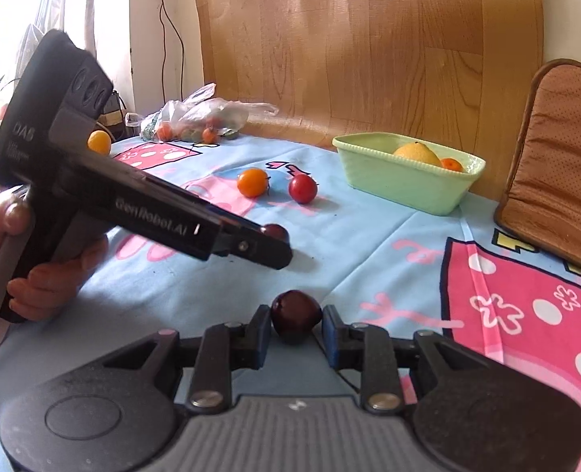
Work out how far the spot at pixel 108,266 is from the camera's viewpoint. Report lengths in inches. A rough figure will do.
Estimated at 9 inches.

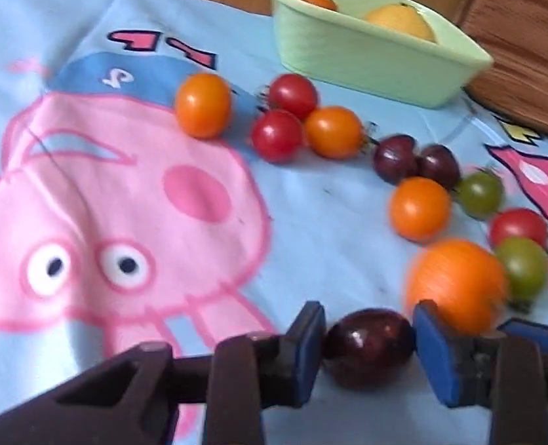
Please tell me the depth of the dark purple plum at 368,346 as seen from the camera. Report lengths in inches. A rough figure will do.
About 5 inches from the camera.

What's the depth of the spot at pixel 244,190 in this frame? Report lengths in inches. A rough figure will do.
I'd say 9 inches.

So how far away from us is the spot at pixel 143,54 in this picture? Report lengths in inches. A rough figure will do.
Maybe 11 inches.

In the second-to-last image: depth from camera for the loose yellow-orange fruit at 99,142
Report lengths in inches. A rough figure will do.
19 inches or so.

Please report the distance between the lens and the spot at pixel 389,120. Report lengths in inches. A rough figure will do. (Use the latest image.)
12 inches from the camera.

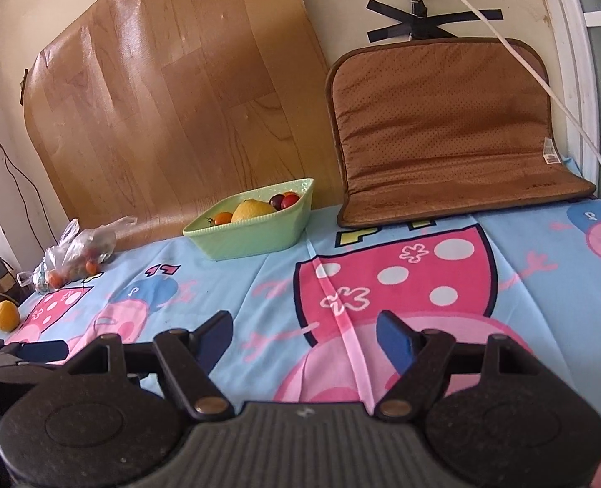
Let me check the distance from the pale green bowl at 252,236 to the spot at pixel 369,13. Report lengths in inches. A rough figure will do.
Around 15 inches, point to point.

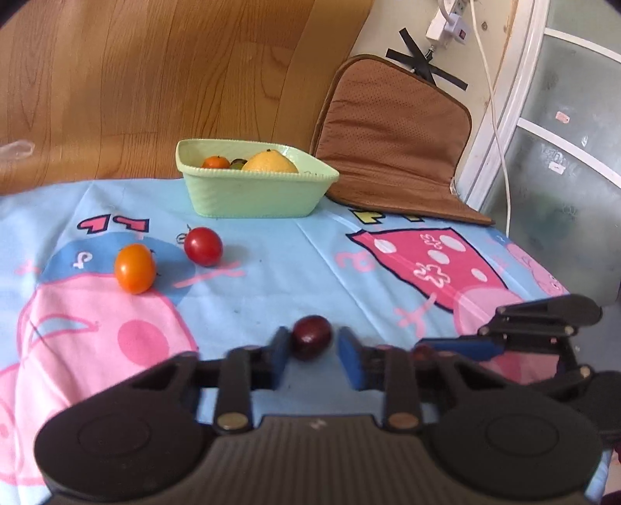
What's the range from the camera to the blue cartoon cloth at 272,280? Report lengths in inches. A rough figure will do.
Estimated at 8 inches.

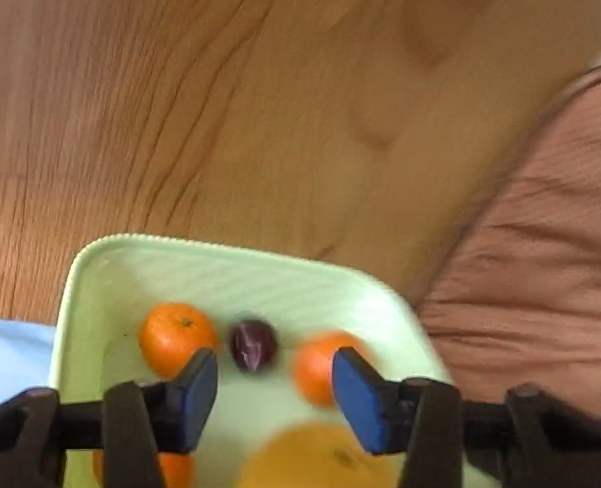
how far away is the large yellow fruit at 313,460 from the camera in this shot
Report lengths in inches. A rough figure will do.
I'd estimate 6 inches.

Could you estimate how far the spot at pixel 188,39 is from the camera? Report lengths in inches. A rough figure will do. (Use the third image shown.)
The depth is 16 inches.

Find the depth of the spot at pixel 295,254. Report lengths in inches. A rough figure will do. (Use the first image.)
About 9 inches.

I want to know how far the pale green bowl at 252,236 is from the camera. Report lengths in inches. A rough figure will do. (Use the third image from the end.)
It's about 15 inches away.

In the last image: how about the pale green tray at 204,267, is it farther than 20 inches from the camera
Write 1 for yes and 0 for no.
0

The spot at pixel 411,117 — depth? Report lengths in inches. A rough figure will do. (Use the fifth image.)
Its depth is about 9 inches.

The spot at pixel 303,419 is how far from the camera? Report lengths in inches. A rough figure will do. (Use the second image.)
It's about 6 inches away.

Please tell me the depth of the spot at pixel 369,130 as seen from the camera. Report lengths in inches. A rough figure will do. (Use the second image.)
Roughly 11 inches.

